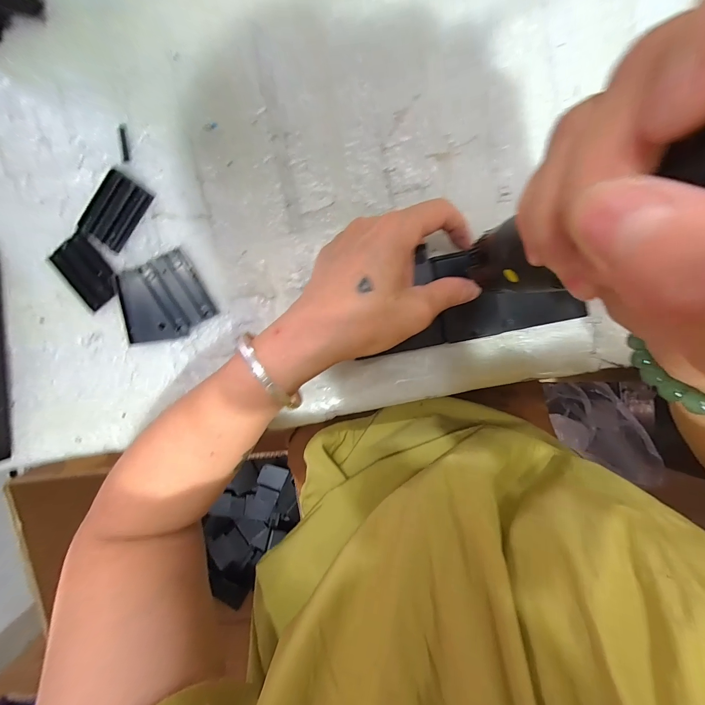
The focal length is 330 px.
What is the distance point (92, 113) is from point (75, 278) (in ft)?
0.397

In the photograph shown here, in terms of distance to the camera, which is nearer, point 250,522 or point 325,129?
point 325,129

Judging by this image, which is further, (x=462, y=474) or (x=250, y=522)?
(x=250, y=522)

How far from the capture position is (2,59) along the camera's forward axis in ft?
0.785

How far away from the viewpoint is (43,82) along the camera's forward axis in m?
0.237

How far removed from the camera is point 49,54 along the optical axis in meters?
0.236

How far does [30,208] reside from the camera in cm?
24.9

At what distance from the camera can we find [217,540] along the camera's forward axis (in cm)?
93.9

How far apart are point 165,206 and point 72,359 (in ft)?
0.476

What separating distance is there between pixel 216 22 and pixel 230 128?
0.072 m

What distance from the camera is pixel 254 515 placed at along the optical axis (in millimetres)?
889

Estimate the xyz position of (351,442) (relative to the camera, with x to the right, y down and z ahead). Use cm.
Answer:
(-0.1, 9.9, 35.9)

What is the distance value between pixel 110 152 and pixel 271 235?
0.133 metres

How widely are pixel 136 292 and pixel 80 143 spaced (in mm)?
119

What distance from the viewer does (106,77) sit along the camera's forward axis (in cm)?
23.5

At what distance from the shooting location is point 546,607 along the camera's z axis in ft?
0.467

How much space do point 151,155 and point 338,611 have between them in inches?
12.76

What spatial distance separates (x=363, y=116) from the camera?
0.238 m

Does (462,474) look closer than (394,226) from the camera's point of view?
No

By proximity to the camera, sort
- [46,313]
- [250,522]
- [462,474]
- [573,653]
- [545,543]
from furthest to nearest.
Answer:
[250,522] → [46,313] → [462,474] → [545,543] → [573,653]

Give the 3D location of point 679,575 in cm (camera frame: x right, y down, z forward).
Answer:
(13.2, 9.0, 13.1)

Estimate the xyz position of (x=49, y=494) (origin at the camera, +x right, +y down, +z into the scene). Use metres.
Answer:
(-0.561, 0.264, 0.603)

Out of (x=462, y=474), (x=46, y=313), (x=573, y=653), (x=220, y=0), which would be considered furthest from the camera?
(x=46, y=313)
